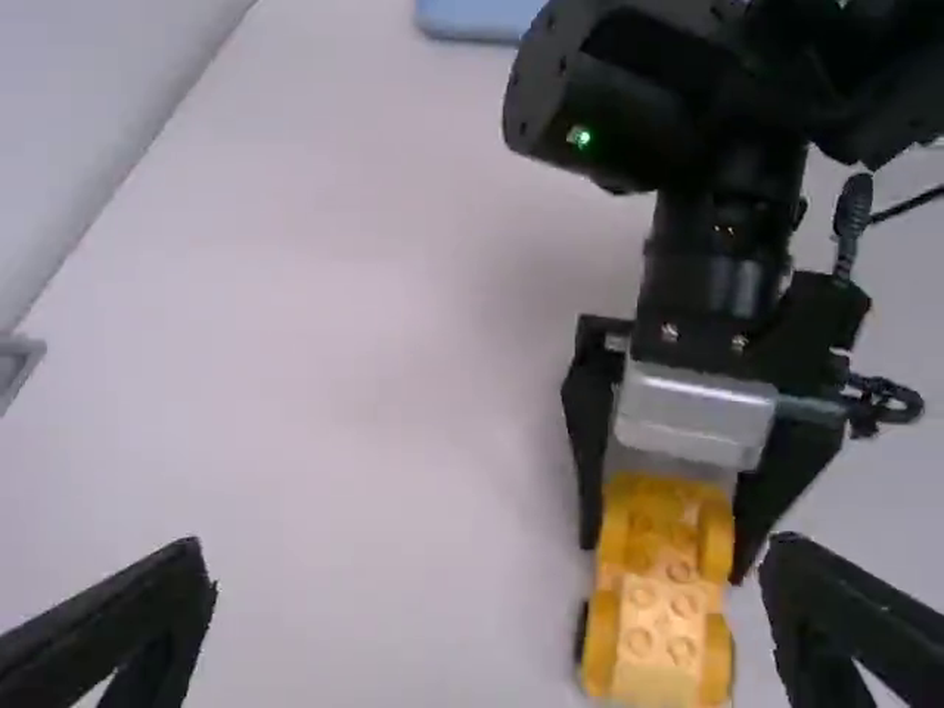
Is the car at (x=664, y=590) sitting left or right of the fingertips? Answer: Right.
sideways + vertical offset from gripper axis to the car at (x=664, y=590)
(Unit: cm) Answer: Right: 7.1 centimeters and down: 11.1 centimeters.
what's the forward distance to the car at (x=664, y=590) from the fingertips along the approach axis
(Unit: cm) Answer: 9.4 centimeters.
